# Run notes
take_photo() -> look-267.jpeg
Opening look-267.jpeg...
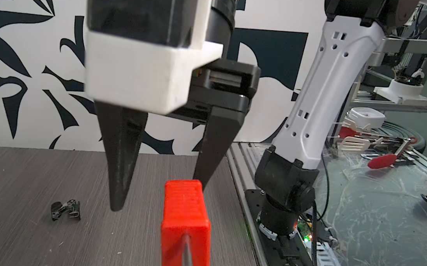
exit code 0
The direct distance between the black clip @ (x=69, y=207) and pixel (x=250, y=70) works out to 444 millimeters.
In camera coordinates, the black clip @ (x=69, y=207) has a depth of 453 millimeters.
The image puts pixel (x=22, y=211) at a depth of 440 millimeters.
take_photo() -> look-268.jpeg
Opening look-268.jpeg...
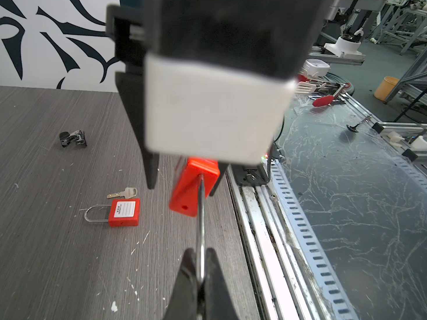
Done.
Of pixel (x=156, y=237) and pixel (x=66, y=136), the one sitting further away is pixel (x=66, y=136).
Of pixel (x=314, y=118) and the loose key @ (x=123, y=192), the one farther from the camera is pixel (x=314, y=118).
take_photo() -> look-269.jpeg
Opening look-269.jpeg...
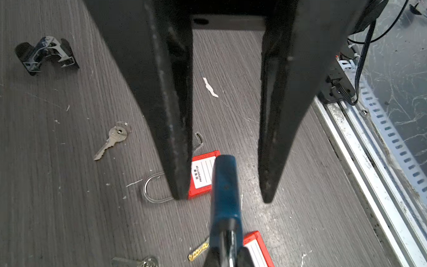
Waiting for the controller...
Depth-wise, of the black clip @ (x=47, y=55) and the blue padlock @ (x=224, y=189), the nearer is the blue padlock.
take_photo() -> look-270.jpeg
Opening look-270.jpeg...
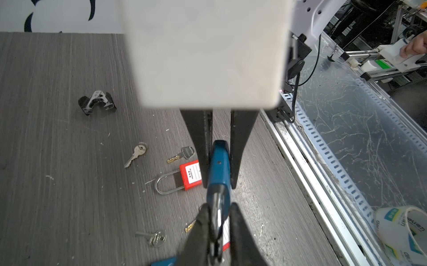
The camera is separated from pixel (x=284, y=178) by 309 millimeters.
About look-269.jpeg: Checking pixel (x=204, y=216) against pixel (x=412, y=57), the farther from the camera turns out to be pixel (x=412, y=57).
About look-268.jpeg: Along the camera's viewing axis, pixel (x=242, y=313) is 279 millimeters out.
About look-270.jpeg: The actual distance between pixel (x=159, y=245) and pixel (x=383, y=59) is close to 1064 millimeters.
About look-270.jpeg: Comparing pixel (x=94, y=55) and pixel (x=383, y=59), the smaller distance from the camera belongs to pixel (x=94, y=55).
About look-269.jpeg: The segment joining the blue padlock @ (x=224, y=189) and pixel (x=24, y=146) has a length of 231 millimeters.
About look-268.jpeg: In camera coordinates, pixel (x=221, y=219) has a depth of 363 millimeters.
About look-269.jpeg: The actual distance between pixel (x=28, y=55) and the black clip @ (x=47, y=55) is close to 22 millimeters.
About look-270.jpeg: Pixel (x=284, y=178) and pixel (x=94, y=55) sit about 492 millimeters from each other.
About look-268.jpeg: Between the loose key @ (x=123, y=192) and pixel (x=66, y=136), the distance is 187 millimeters.
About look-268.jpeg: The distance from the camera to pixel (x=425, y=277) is 358 millimeters.
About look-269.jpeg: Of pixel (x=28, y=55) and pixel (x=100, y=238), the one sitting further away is pixel (x=28, y=55).
